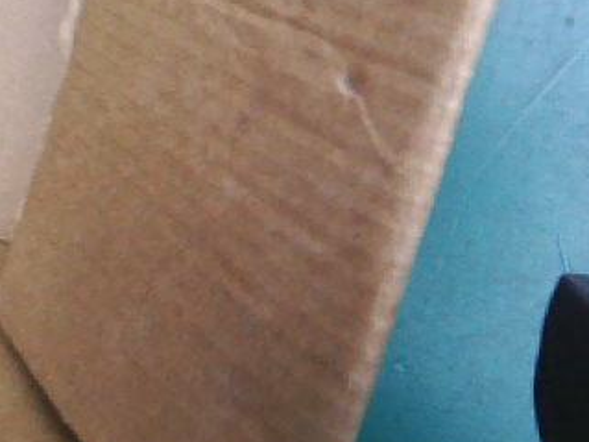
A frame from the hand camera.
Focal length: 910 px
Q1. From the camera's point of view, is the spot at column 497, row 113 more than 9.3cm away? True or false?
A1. True.

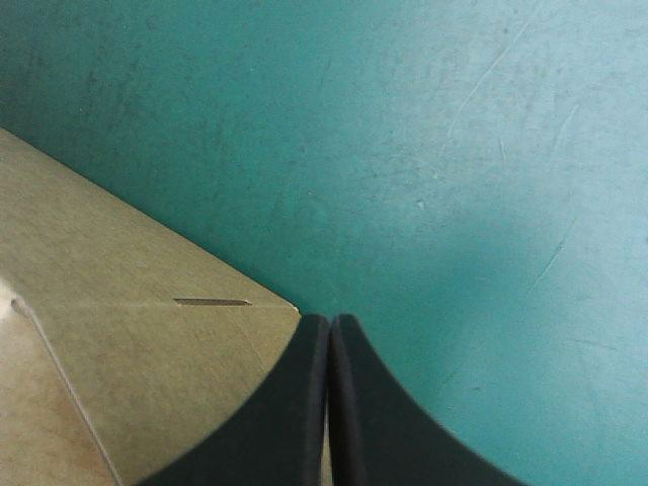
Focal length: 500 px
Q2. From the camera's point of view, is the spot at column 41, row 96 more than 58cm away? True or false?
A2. False.

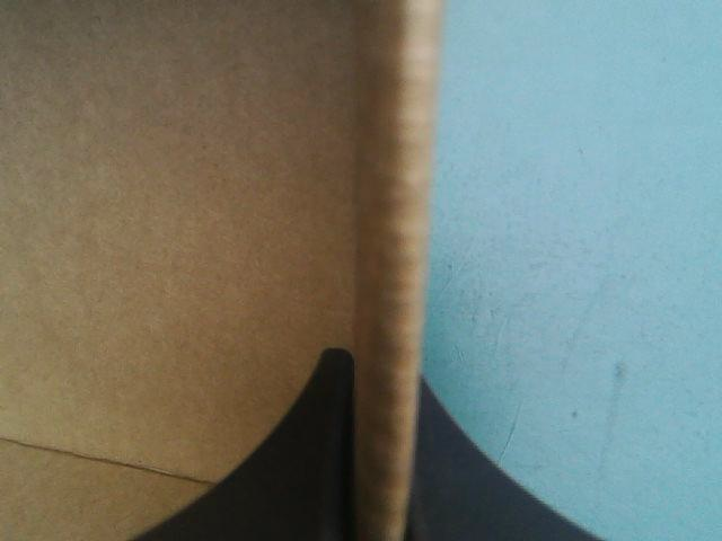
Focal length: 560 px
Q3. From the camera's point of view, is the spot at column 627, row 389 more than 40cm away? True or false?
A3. False.

